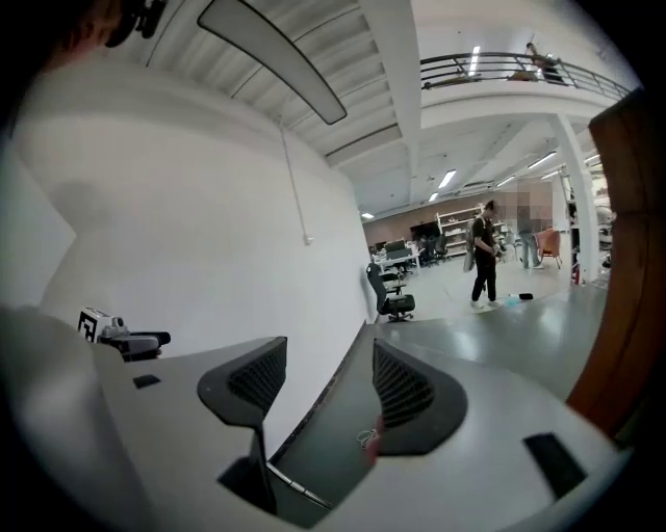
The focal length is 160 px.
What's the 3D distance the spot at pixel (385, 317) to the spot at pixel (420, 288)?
approx. 131 centimeters
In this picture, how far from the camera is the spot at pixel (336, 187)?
approx. 223 centimeters
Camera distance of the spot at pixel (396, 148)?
approx. 203 centimeters
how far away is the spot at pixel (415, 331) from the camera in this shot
approx. 161 centimeters
